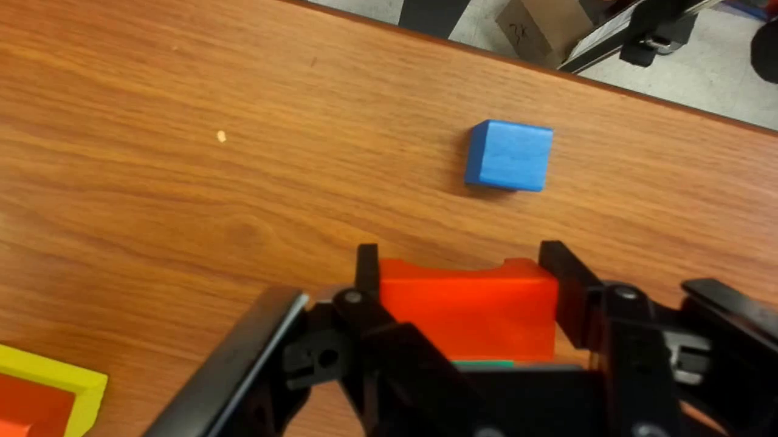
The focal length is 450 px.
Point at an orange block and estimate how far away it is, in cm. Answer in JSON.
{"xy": [482, 311], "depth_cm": 14.9}
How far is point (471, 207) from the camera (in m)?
0.24
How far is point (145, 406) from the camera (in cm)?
24.4
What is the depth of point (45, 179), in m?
0.23
